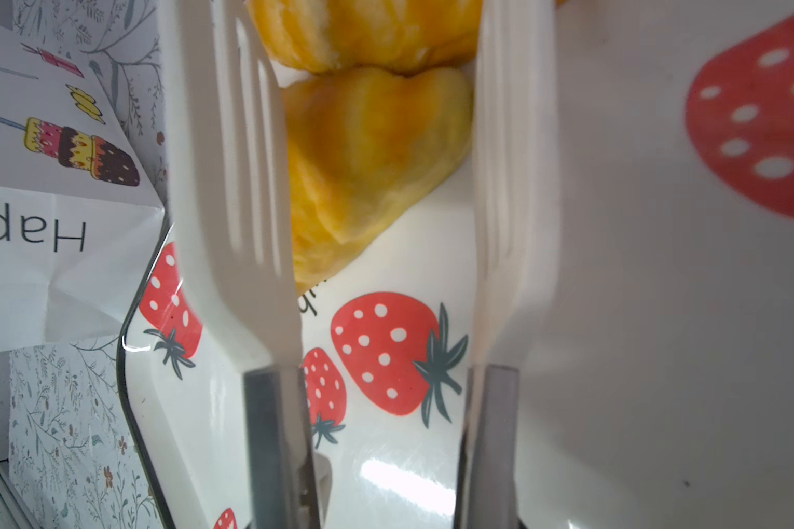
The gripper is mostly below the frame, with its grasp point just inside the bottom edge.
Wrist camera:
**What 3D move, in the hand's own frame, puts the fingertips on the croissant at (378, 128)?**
left by 0.001 m, up by 0.084 m, forward by 0.061 m

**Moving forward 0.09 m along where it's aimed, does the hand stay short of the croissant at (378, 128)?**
no

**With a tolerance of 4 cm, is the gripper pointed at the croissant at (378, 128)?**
no

